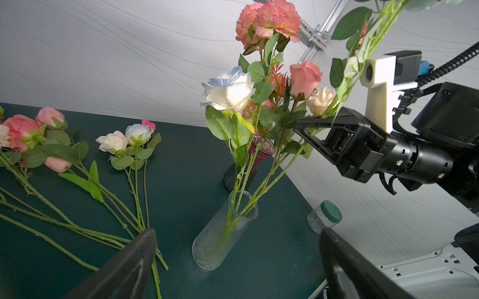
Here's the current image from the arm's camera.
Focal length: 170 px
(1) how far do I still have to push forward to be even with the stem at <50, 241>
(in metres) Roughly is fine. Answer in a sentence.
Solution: Along where the gripper points, the separation between its tips and the stem at <50, 241> is 0.14 metres.
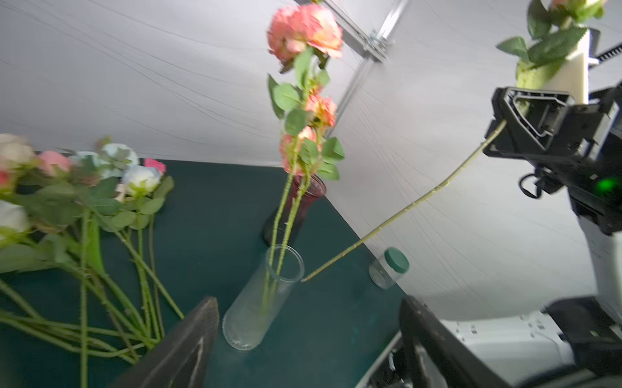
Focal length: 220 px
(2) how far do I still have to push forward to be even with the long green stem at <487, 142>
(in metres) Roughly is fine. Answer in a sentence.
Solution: Along where the gripper points, the separation between its tips and the long green stem at <487, 142> is 0.20 metres.
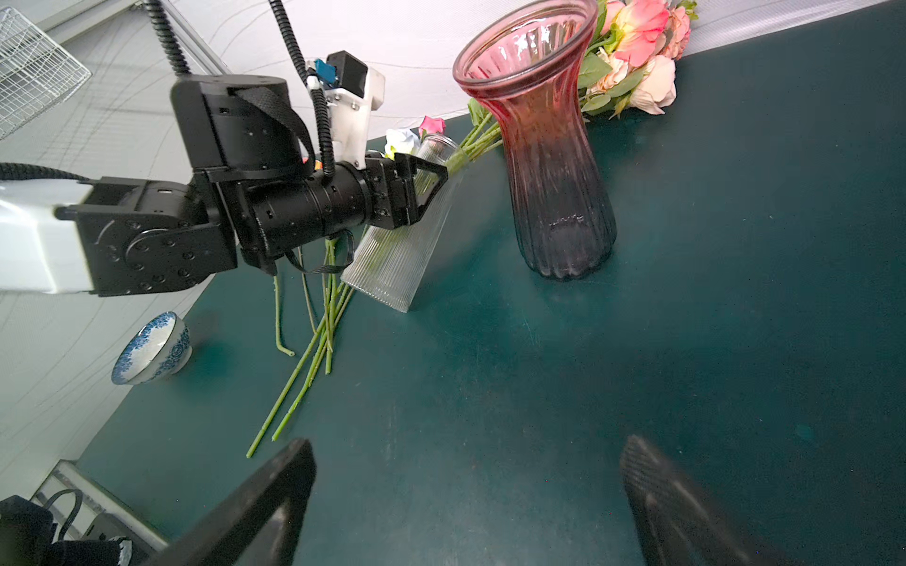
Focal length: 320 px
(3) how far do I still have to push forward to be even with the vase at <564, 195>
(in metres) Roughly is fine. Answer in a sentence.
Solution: Along where the gripper points, the separation between its tips and the vase at <564, 195> is 0.22 metres.
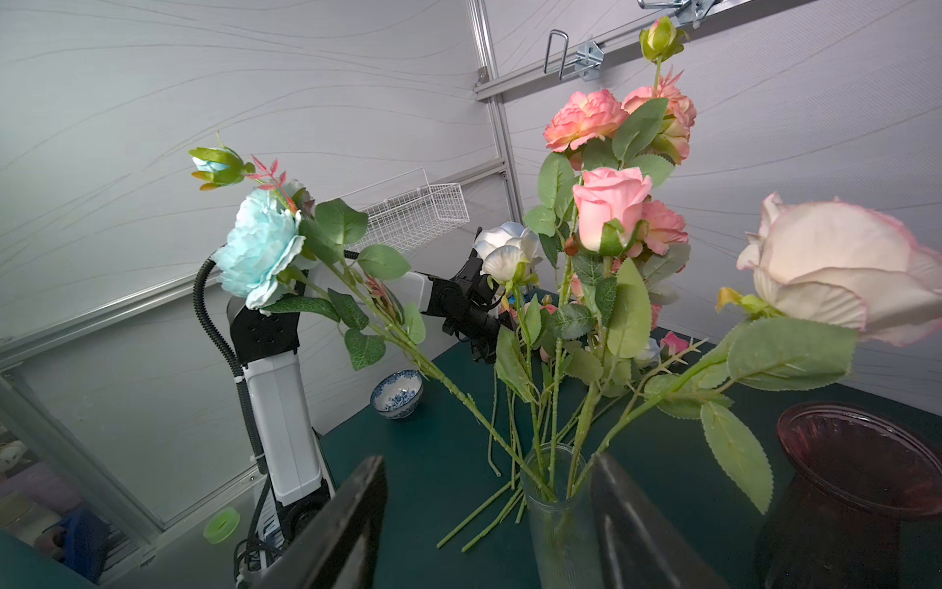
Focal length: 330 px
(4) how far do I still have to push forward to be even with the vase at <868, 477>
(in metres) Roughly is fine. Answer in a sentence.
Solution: Along where the gripper points, the separation between its tips and the vase at <868, 477> is 0.13 metres.
